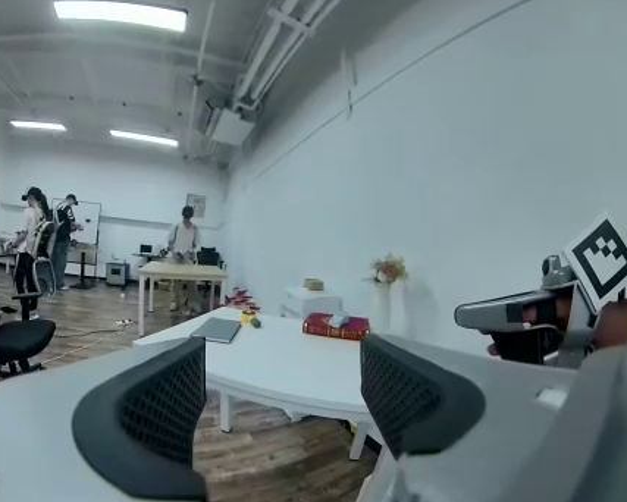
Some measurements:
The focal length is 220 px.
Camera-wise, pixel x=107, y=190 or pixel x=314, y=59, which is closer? pixel x=314, y=59
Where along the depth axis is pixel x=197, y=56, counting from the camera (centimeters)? 195
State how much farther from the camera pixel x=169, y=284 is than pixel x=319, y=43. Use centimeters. 264
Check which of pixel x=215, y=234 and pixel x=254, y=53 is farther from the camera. pixel x=215, y=234
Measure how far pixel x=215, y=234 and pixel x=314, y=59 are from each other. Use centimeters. 449
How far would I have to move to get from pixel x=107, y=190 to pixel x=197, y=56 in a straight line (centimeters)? 380
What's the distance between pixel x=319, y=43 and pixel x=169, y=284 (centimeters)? 521
